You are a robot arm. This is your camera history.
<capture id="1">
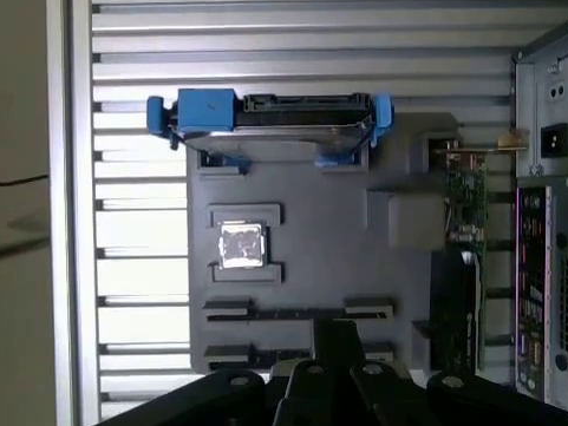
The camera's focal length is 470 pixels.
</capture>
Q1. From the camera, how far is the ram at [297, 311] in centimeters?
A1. Around 37.4 cm.

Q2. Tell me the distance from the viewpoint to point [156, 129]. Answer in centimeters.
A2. Around 21.4 cm.

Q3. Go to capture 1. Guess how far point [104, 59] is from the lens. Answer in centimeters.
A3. Around 37.6 cm.

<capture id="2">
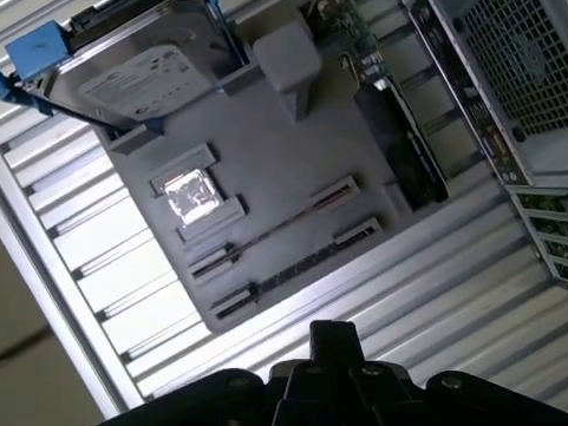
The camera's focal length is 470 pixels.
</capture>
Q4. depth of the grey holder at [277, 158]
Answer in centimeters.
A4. Around 36.8 cm.

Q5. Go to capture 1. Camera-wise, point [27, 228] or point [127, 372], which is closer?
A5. Point [127, 372].

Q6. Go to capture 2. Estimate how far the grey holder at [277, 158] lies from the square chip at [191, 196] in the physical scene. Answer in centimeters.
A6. Around 7.3 cm.

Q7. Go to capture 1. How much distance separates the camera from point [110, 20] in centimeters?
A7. Around 37.4 cm.

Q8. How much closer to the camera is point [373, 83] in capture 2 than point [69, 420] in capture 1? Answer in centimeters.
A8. 9.6 cm.

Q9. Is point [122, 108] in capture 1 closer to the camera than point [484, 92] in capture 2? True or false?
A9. False.

